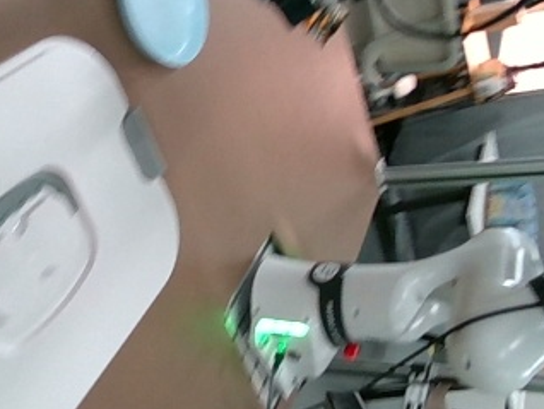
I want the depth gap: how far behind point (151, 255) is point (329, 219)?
With point (151, 255) set to zero depth, point (329, 219) sits at 0.81 meters.
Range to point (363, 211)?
From the viewpoint of this photo, point (363, 211) is 1.59 meters away.
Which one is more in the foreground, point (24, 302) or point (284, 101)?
From the camera's viewpoint, the closer of point (24, 302) and point (284, 101) is point (24, 302).
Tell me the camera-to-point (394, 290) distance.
Relative to the camera, point (394, 290) sits at a depth of 0.99 meters.
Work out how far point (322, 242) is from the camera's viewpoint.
The depth of point (322, 242) is 1.36 meters.
